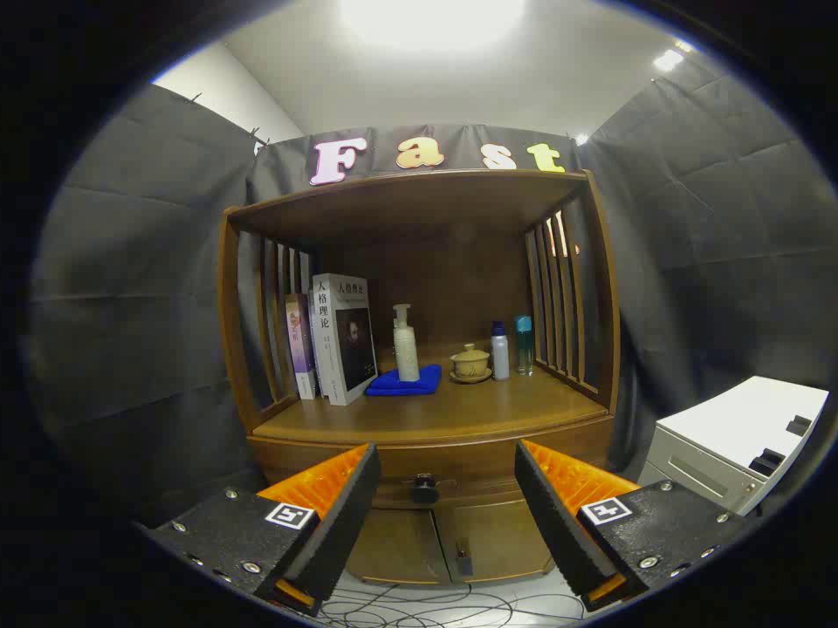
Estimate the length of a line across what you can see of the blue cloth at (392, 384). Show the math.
True size ~ 14.8 cm
Edge pixels: (367, 388), (440, 377)
Apparent size = sqrt((440 - 367)**2 + (388 - 377)**2) = 74 px
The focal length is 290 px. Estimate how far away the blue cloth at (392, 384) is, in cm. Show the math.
Depth = focal length * true size / apparent size = 290 * 14.8 / 74 = 58.0 cm
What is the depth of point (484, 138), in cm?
121.9
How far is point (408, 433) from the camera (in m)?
0.357
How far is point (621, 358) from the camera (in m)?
1.083
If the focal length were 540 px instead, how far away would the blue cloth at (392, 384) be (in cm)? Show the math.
Depth = focal length * true size / apparent size = 540 * 14.8 / 74 = 108.0 cm
